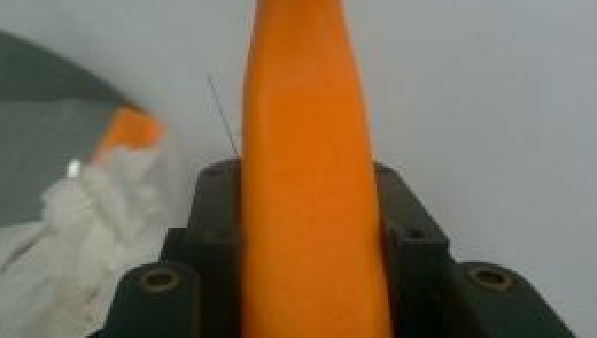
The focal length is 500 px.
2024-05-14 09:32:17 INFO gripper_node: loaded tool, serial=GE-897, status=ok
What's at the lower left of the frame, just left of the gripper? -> It's some crumpled, thin-looking material, maybe tissue or a plastic bag.
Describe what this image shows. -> A smooth orange object sits between two dark gripper jaws over a pale surface, with crumpled white material and a dark grey shape off to the left.
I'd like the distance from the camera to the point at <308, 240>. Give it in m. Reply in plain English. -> It's 0.082m away.
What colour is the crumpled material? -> It's white.
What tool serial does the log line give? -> The serial in the log is GE-897.
